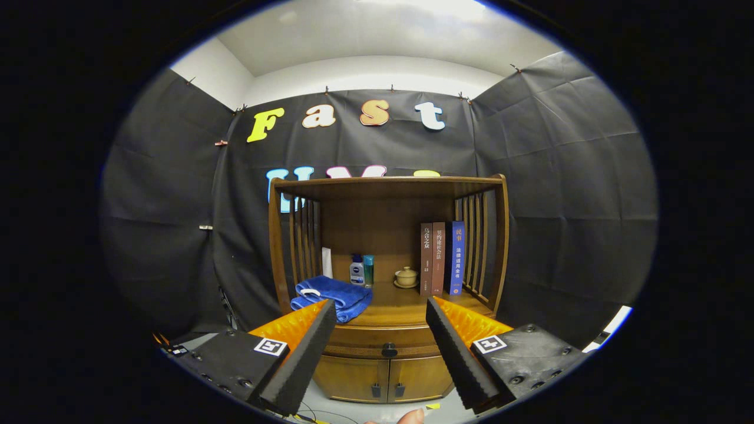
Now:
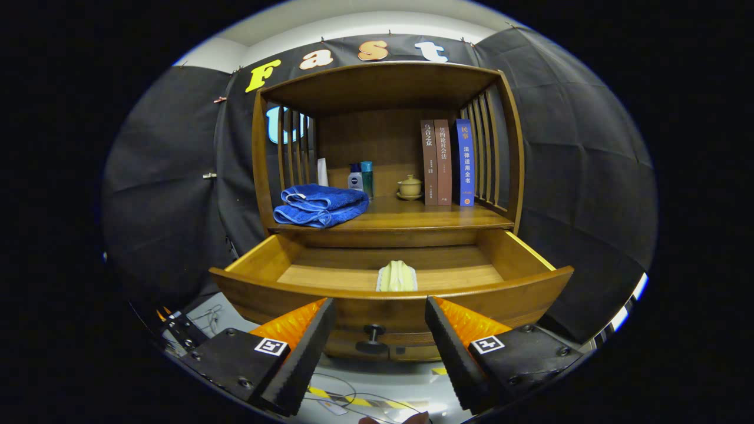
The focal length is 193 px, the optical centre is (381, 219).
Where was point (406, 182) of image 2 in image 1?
[403, 274]
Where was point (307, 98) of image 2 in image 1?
[318, 192]
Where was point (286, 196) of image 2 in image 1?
[302, 291]
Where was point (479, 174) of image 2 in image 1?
[467, 263]
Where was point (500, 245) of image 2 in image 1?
hidden
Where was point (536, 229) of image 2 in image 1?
[517, 296]
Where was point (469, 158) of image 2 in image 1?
[460, 257]
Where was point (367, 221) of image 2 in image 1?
[372, 316]
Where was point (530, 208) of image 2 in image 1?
[512, 278]
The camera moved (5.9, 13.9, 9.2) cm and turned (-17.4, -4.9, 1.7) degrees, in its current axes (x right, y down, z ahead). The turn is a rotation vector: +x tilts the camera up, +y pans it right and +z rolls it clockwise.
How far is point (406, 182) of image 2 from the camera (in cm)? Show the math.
Match in image 1: (403, 274)
Lens distortion: too large to triangulate
Depth by eye ~ 57.7 cm
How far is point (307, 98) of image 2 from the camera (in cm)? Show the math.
Match in image 1: (318, 192)
Lens distortion: too large to triangulate
Depth by eye ~ 39.0 cm
